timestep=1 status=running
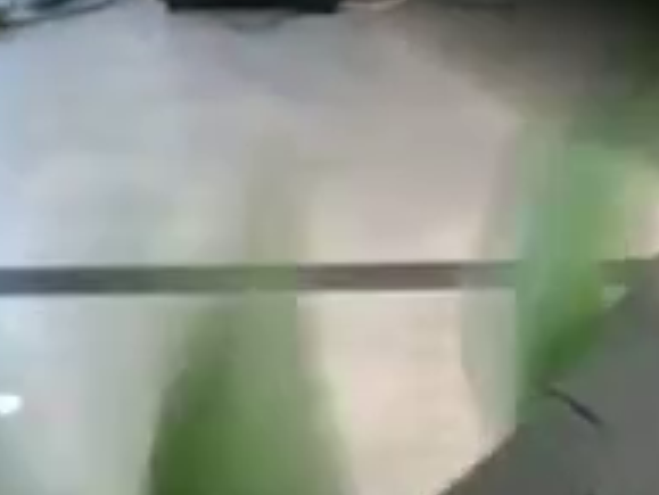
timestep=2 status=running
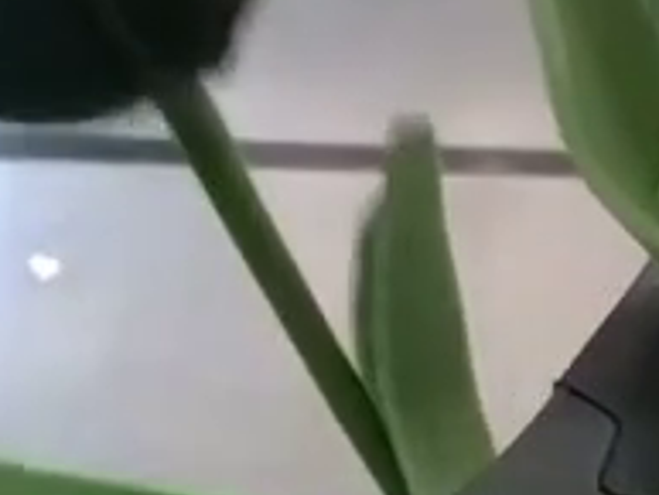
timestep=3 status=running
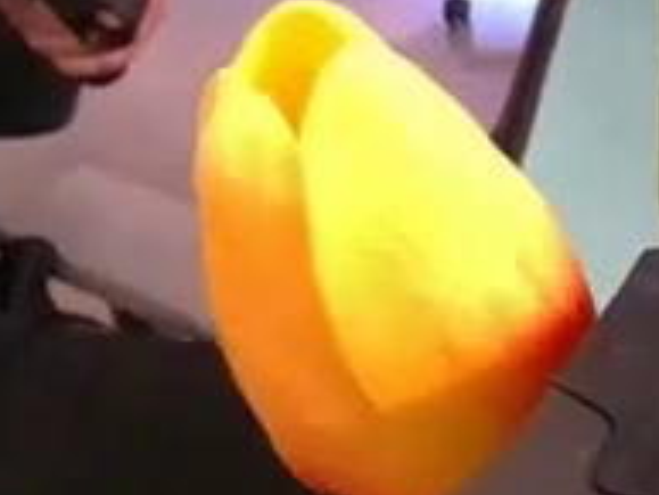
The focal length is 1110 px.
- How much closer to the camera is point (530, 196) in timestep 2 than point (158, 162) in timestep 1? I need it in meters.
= 0.55
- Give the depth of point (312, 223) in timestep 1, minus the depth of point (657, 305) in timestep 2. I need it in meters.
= 2.00
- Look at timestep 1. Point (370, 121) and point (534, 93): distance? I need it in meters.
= 0.35
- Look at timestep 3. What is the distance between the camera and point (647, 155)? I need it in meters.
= 0.58
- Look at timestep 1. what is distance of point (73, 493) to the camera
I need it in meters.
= 1.67
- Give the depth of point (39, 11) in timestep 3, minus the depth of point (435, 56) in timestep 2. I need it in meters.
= -1.65
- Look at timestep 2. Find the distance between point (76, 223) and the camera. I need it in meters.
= 1.95
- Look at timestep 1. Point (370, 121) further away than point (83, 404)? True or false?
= true
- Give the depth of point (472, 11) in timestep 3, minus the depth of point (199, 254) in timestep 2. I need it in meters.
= 0.62
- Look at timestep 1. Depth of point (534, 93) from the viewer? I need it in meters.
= 2.35
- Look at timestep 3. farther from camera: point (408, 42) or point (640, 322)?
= point (408, 42)
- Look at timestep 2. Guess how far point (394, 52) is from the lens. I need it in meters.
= 2.20
